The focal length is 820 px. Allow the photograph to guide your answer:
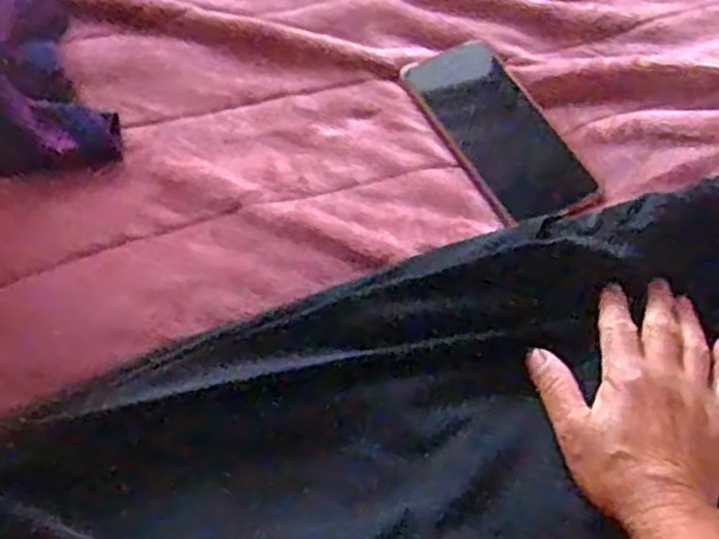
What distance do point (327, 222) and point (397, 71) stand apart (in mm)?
154

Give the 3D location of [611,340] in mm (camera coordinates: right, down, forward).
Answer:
(158, 44, 511)

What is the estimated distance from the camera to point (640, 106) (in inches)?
24.46

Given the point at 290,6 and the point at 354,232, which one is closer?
the point at 354,232

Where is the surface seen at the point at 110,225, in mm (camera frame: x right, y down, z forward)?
(-166, -29, 550)

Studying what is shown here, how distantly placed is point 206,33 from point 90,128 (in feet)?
0.420

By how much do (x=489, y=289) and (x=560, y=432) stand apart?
0.099 metres

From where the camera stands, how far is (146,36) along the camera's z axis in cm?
63.9

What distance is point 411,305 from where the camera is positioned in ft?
1.691

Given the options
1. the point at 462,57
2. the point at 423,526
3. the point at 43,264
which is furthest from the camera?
the point at 462,57

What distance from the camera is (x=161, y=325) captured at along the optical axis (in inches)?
20.19

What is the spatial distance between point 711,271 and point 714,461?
13.0cm

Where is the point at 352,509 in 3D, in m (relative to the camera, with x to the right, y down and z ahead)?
(-0.004, 0.145, 0.492)

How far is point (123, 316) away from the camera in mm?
515

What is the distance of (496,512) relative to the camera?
48.7 cm

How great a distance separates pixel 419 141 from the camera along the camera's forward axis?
607 mm

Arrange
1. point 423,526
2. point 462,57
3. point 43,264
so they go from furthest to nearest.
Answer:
point 462,57, point 43,264, point 423,526

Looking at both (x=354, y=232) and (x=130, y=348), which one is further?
(x=354, y=232)

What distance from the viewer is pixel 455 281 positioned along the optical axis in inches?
20.52

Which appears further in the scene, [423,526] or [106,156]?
[106,156]

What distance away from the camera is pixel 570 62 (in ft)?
2.098

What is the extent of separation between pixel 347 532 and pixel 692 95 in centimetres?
41.5

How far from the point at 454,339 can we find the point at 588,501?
12.3 centimetres
